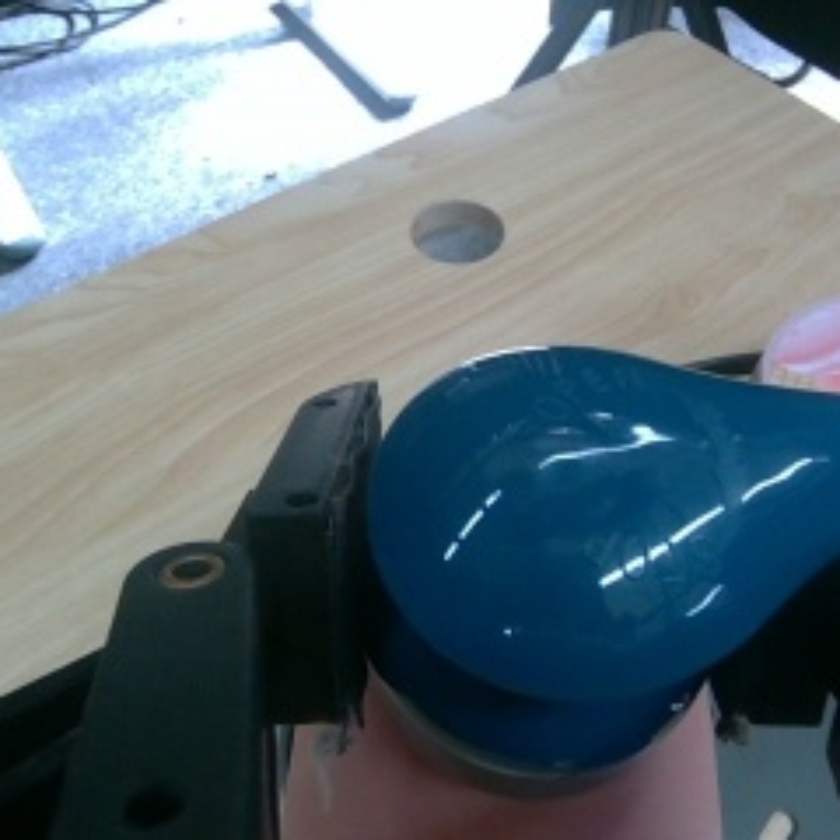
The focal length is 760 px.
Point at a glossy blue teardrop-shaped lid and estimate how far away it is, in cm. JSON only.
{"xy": [617, 495], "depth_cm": 7.2}
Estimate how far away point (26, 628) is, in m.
0.28
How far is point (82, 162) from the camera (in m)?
1.41
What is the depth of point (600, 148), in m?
0.45
